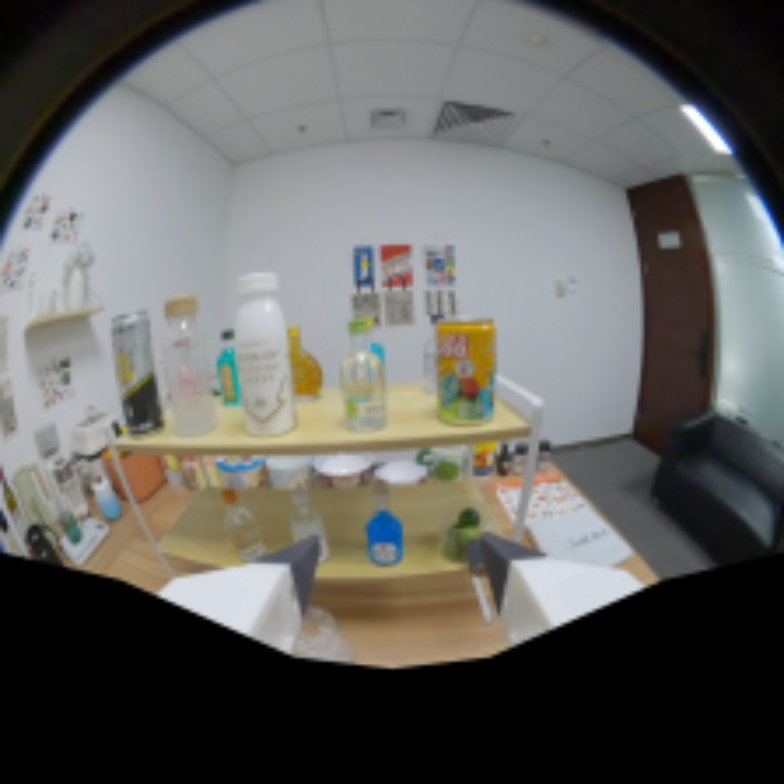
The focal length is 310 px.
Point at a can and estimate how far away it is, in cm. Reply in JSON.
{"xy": [467, 348], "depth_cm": 24.8}
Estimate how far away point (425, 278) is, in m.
1.97
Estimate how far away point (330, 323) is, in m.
2.01
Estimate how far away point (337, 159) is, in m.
1.71
